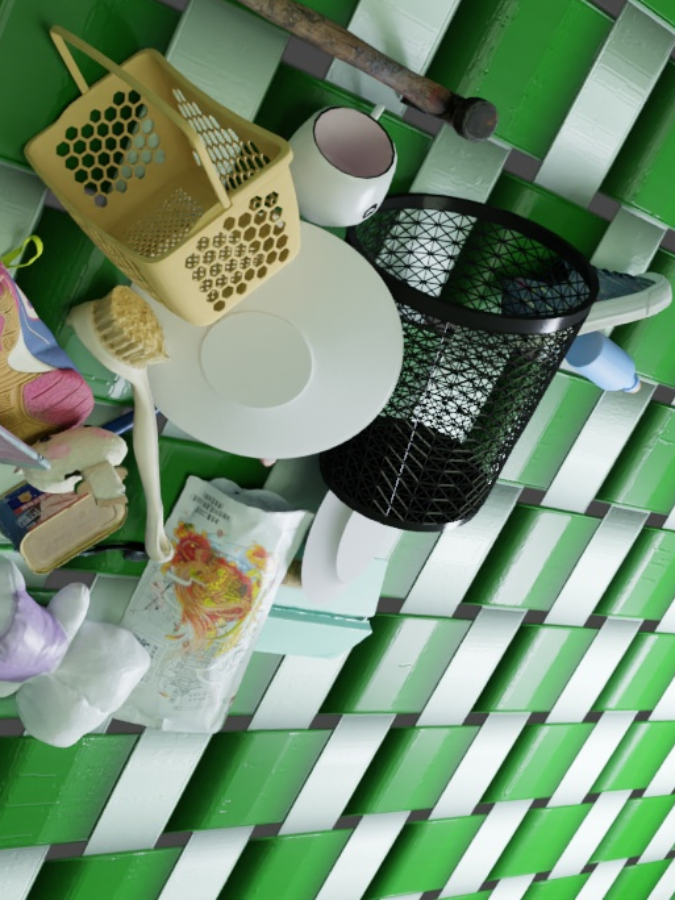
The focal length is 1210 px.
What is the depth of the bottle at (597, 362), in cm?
135.3
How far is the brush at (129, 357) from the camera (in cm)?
100.2
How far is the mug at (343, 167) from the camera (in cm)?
98.4
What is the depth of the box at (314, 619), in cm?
127.3
